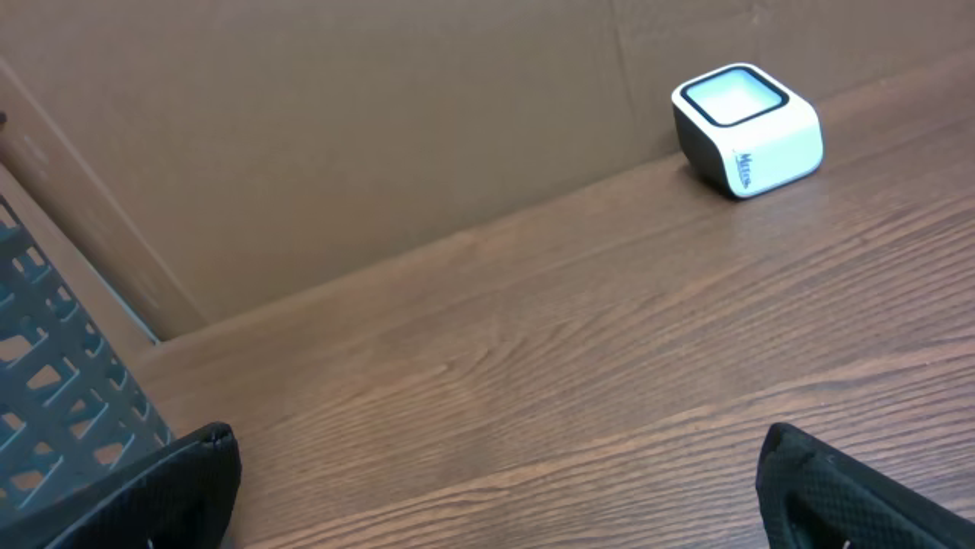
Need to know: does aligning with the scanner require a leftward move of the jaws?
No.
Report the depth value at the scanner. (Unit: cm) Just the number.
43
